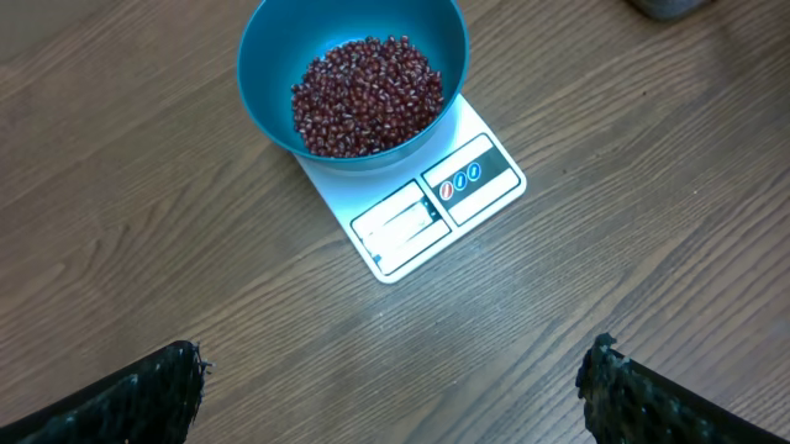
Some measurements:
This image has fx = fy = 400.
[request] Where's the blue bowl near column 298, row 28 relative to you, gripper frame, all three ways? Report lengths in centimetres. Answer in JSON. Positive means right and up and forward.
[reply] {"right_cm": -8.2, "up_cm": 7.1, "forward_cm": 30.1}
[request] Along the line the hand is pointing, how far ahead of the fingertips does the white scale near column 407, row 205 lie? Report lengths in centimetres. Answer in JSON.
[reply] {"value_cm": 24.3}
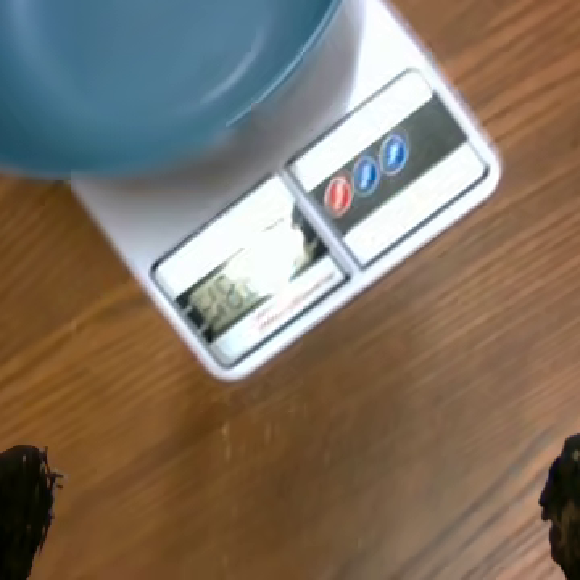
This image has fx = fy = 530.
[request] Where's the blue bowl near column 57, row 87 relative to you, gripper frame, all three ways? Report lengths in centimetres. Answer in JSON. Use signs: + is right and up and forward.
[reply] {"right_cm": -9.8, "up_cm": 5.4, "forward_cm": 15.1}
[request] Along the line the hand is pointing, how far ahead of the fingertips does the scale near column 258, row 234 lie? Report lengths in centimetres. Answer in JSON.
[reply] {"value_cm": 14.0}
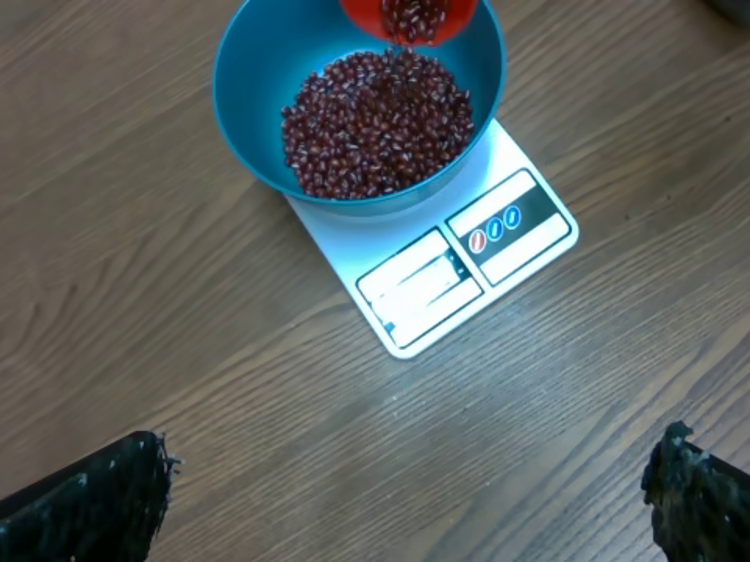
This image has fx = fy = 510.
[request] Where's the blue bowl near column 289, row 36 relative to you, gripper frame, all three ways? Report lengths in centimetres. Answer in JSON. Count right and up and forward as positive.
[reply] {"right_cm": -8.3, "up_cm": 7.1, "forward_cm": 30.1}
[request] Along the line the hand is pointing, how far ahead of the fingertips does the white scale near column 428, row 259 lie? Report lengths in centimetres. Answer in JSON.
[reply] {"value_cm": 24.3}
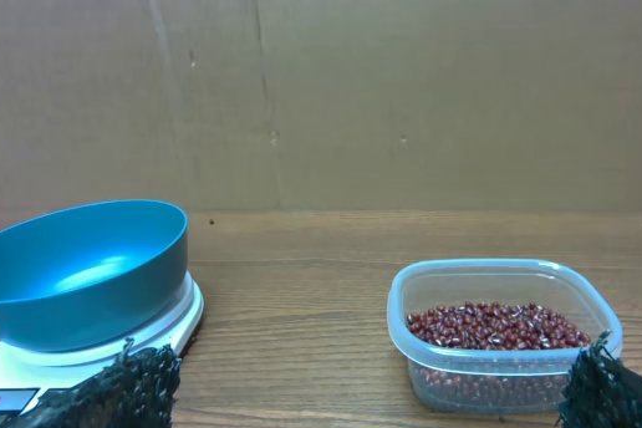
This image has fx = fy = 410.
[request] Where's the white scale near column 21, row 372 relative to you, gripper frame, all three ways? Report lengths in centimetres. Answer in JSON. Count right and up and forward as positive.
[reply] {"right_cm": -27.4, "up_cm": -16.3, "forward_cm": 15.9}
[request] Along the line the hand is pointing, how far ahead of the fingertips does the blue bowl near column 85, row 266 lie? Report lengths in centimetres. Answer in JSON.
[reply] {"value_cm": 26.7}
